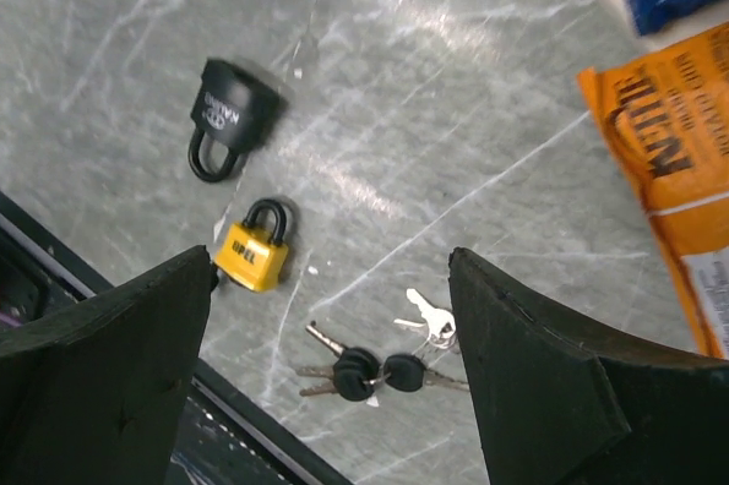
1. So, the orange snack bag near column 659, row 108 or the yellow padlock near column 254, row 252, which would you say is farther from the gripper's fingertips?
The yellow padlock
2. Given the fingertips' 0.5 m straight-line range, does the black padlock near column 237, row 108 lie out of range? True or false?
False
